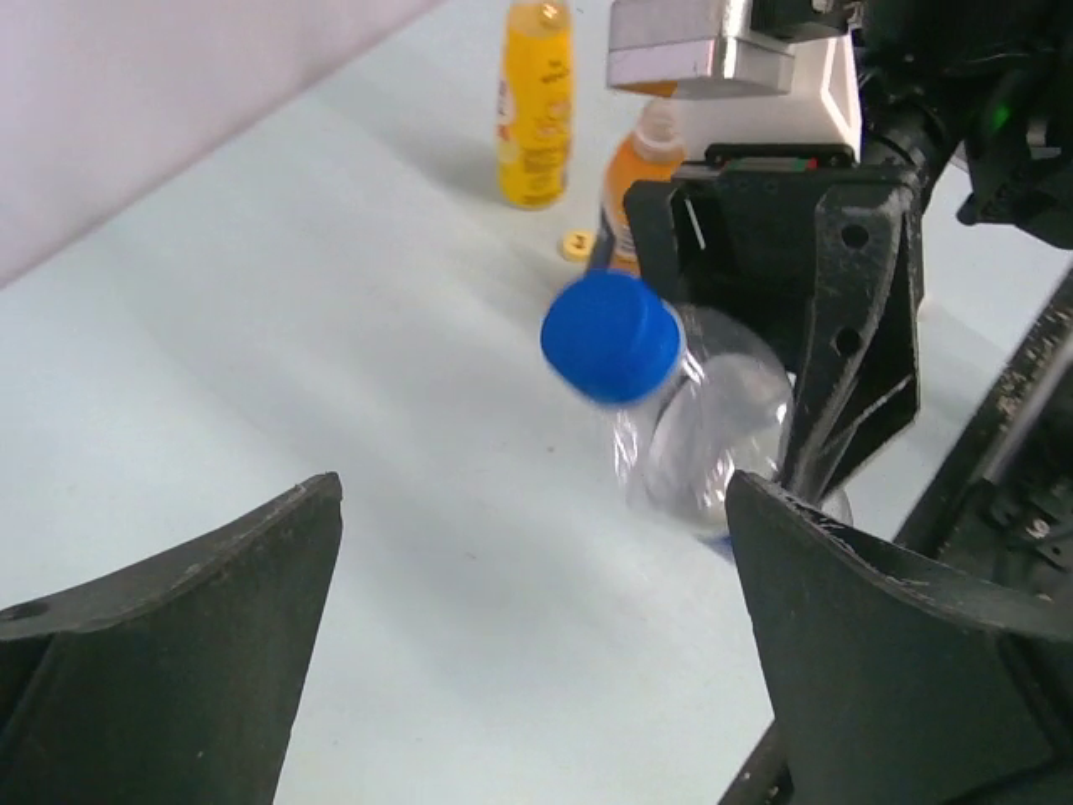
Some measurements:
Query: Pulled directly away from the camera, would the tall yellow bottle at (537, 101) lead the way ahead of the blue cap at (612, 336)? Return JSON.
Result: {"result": "yes"}
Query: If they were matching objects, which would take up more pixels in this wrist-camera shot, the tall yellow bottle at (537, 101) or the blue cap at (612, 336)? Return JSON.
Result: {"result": "the blue cap"}
